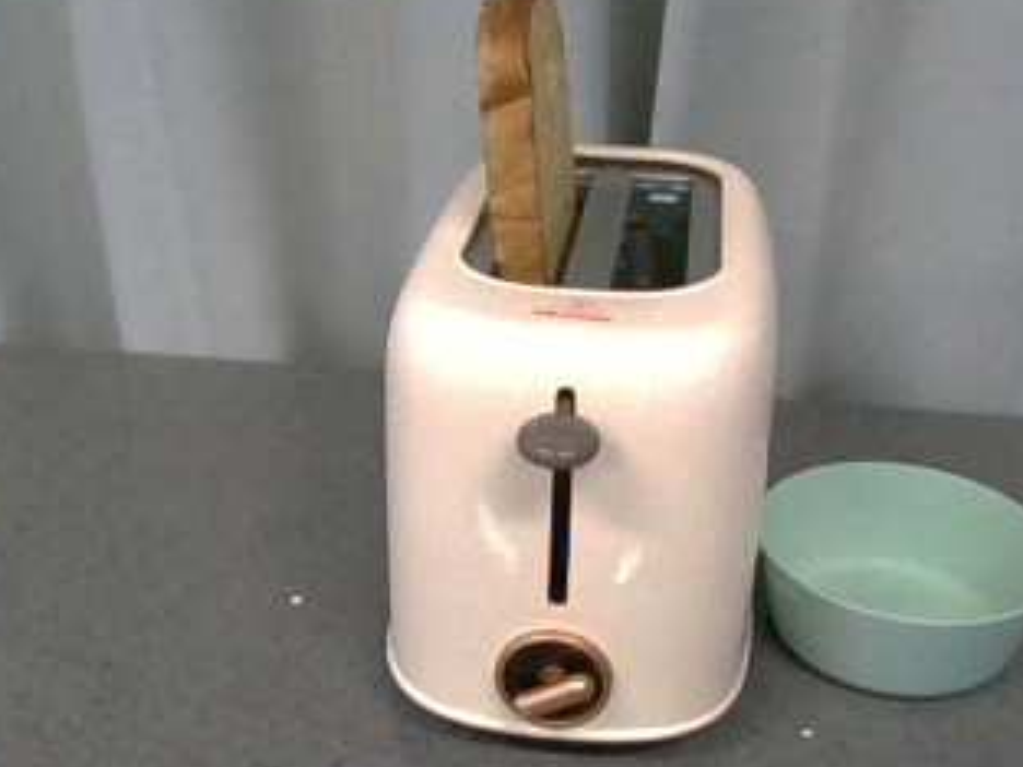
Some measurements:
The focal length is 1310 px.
Do you think the mint green bowl or the bread slice is closer to the camera? -> the bread slice
Width of the cream toaster please. In centimetres, please. -> around 11.8 cm
